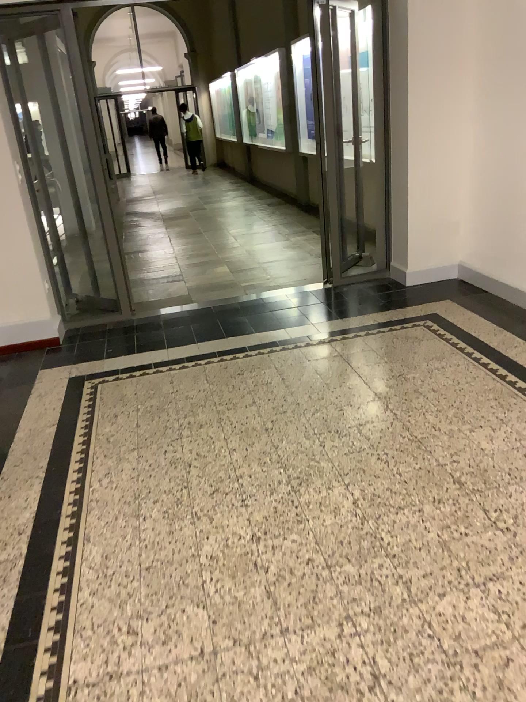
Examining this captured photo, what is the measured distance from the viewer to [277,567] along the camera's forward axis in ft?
6.21

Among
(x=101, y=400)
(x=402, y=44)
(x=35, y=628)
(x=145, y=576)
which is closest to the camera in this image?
(x=35, y=628)

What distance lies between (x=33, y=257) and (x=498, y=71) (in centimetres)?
332

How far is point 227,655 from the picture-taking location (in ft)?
5.29

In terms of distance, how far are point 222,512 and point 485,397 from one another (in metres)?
1.44

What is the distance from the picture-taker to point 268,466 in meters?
2.45

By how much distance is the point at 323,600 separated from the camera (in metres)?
1.75

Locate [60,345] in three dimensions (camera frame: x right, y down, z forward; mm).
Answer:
(-1429, 16, 4129)

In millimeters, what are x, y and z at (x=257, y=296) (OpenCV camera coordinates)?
(-35, -382, 4715)

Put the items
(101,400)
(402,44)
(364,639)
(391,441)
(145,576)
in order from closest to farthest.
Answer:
(364,639)
(145,576)
(391,441)
(101,400)
(402,44)

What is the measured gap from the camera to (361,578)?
1816 millimetres

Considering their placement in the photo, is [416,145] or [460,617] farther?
[416,145]

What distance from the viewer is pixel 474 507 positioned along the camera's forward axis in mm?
2082

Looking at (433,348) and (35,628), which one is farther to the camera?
(433,348)

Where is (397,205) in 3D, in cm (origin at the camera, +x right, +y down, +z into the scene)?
(104, -105, 445)

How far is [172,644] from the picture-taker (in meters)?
1.66

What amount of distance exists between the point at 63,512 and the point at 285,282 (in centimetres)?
310

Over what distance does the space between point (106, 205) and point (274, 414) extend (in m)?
2.20

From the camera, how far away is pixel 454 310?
13.0ft

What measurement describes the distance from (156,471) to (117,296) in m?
2.30

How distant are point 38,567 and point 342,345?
2.18 meters

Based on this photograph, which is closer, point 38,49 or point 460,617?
point 460,617

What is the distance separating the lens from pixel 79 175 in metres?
4.16
